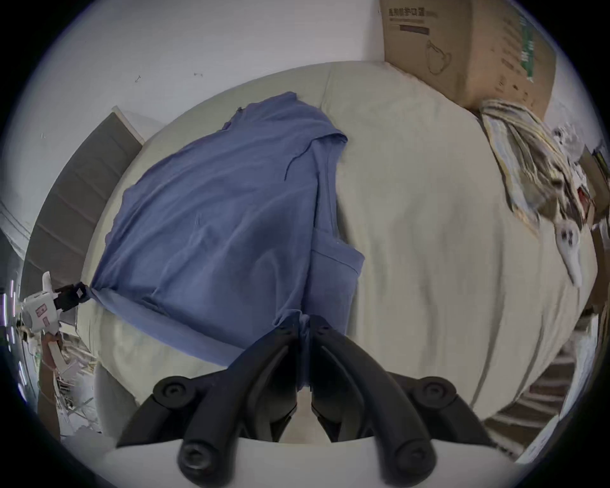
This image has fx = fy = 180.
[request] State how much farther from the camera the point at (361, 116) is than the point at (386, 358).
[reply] 14.5 centimetres
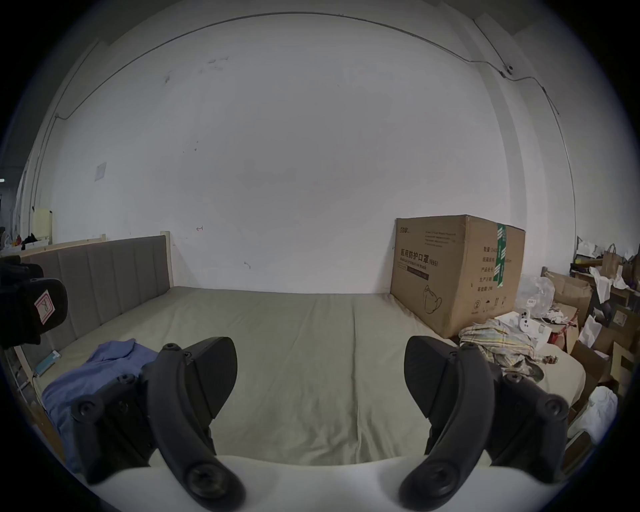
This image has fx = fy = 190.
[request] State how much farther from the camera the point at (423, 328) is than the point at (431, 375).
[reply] 64.4 centimetres
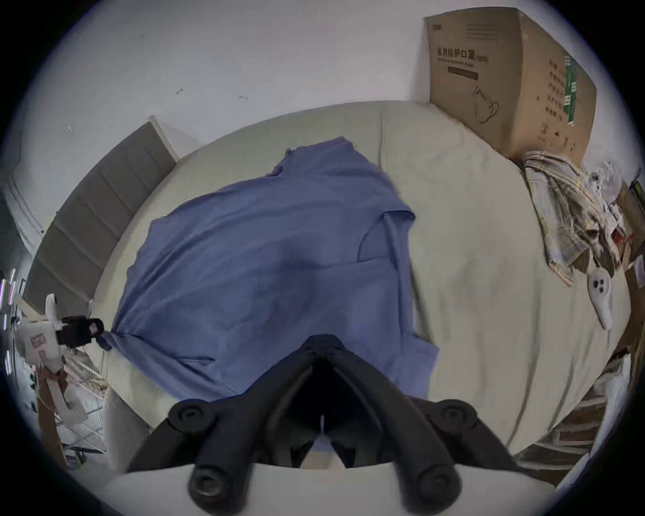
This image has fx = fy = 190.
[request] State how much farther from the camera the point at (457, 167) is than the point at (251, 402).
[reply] 25.6 centimetres
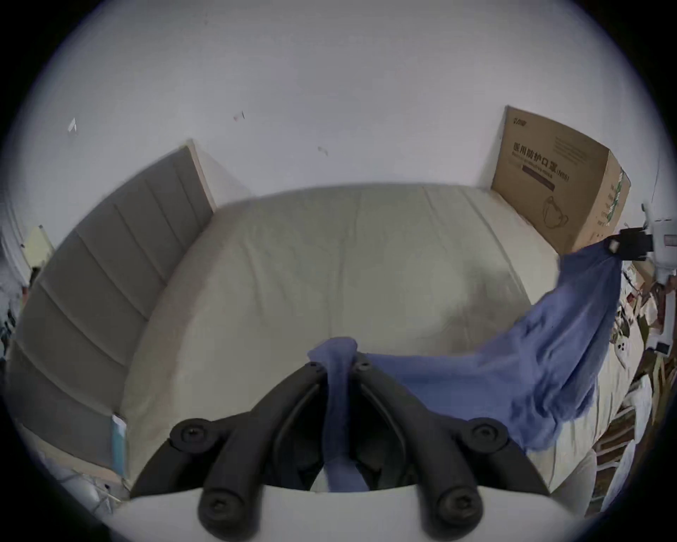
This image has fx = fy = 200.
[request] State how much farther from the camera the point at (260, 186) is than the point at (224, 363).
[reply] 51.1 centimetres
